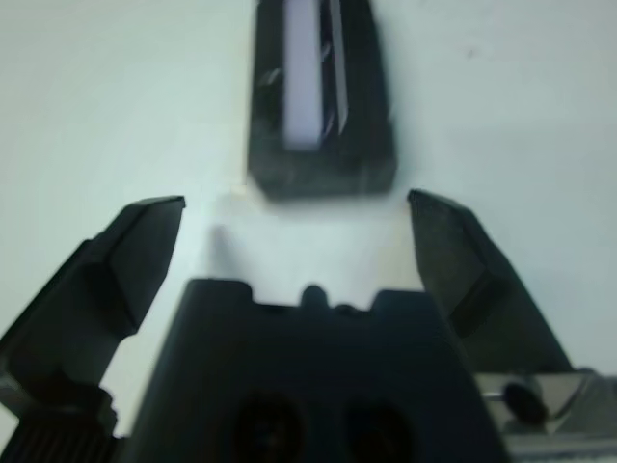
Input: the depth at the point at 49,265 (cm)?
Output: around 13.6cm
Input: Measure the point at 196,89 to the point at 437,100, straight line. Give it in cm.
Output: around 12.0cm
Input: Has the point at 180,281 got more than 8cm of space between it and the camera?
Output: yes
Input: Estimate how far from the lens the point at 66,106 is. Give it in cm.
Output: around 16.5cm
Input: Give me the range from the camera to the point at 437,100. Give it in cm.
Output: around 12.5cm
